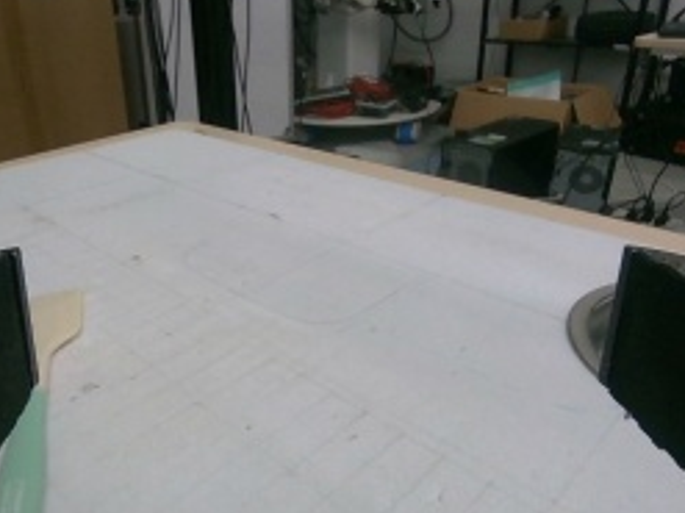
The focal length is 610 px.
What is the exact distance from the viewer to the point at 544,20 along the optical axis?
301.9 cm

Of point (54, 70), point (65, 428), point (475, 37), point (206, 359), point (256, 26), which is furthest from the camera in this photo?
point (475, 37)

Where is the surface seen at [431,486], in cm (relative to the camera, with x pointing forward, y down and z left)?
(23.6, 8.7, -3.2)

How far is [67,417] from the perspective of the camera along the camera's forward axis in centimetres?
25.8

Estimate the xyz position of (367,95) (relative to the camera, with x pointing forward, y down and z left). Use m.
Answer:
(3.073, -0.811, -0.115)

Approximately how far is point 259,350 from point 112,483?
0.345 ft

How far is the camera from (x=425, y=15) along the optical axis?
3.467 meters

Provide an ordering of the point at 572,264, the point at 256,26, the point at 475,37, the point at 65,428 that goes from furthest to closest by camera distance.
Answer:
the point at 475,37 → the point at 256,26 → the point at 572,264 → the point at 65,428

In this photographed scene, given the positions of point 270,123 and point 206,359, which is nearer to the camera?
point 206,359

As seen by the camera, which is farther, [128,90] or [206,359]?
[128,90]

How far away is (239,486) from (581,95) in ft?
9.099

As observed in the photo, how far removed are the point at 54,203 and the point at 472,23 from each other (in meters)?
3.213

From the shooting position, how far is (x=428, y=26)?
347.6 cm

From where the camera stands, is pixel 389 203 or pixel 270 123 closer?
pixel 389 203

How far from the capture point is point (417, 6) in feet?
9.832

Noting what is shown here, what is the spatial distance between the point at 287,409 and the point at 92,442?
0.085m

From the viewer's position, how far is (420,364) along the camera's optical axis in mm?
305

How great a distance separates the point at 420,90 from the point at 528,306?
118.93 inches

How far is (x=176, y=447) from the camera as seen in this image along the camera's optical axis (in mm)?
246

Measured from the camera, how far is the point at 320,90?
127.15 inches

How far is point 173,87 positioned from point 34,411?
1542mm

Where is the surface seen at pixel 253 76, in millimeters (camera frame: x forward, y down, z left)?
(2465, -750, 372)

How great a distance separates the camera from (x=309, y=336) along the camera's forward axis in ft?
1.062
